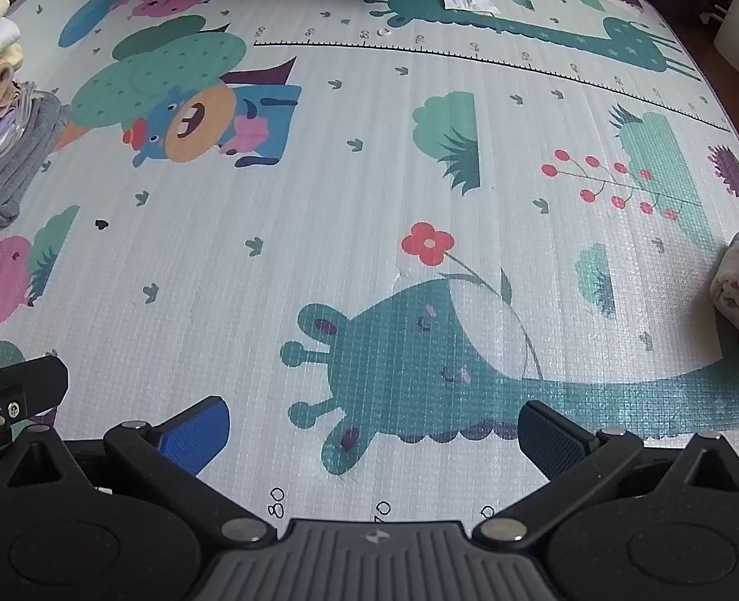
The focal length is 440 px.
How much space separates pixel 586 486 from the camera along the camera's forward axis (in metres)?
0.067

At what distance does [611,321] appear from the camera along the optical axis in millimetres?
470

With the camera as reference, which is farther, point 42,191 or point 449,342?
point 42,191

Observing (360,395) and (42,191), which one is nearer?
(360,395)

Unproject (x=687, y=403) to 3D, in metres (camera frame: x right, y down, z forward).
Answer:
(0.385, 0.125, 0.425)

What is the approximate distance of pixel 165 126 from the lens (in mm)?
590

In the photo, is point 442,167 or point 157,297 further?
point 442,167

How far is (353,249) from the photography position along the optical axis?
499 mm

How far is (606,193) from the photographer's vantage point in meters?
0.554

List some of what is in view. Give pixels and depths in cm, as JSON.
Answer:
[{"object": "teal giraffe", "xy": [410, 360], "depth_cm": 44.6}]

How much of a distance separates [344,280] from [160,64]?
57.8 centimetres

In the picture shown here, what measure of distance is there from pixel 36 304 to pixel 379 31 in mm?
720

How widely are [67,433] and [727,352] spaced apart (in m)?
0.830

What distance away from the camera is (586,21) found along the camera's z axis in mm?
794

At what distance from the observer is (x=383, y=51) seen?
2.213 feet

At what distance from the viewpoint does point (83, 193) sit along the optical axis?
535 mm

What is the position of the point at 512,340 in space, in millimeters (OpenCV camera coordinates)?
(154, 43, 457)

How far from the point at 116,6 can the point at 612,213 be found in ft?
3.964
